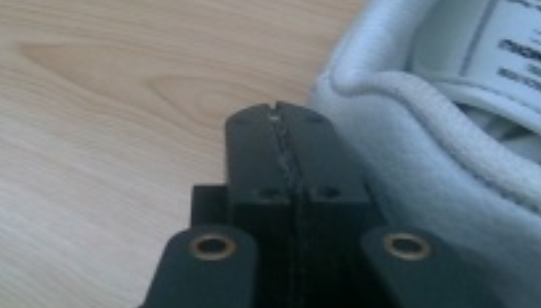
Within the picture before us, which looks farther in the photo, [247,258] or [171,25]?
[171,25]

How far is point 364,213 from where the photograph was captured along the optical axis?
0.268ft

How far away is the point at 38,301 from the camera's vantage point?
0.173 meters

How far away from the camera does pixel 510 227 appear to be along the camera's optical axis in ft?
0.294

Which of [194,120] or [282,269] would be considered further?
[194,120]

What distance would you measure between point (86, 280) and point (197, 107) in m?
0.074

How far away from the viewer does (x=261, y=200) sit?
8.2 centimetres

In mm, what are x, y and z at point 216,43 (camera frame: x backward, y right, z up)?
(-231, -22, 45)

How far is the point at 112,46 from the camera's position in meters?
0.228

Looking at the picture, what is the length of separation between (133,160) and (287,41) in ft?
0.264

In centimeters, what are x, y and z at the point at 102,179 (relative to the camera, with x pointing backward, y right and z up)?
(-19.6, -5.8, -0.9)

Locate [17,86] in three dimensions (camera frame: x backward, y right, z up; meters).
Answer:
(-0.215, -0.098, 0.026)

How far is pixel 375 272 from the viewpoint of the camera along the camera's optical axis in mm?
70

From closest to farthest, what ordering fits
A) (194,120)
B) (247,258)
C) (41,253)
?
1. (247,258)
2. (41,253)
3. (194,120)

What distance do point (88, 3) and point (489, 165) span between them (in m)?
0.198

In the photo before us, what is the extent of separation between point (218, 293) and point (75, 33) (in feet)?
0.636

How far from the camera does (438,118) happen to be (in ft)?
0.311

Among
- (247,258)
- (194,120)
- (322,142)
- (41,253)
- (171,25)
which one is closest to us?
(247,258)

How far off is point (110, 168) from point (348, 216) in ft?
0.441

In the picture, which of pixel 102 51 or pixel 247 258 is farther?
pixel 102 51

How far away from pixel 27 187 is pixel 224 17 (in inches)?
4.13

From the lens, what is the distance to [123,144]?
0.667 ft

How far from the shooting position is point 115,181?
7.69 inches
